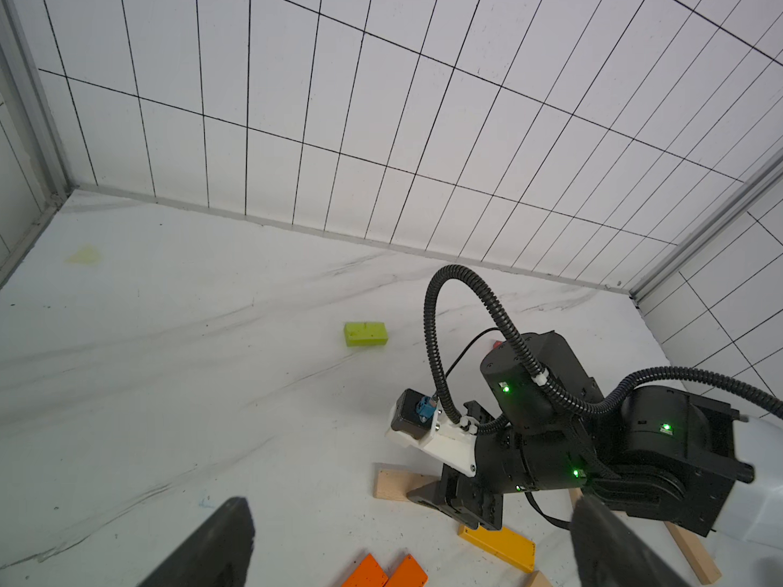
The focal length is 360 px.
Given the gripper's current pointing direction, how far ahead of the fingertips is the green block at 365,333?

around 38.5 centimeters

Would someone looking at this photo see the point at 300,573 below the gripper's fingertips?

yes

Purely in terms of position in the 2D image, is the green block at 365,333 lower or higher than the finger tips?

higher

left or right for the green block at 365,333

left

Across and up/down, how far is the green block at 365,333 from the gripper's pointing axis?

5.5 centimeters left and 17.6 centimeters down

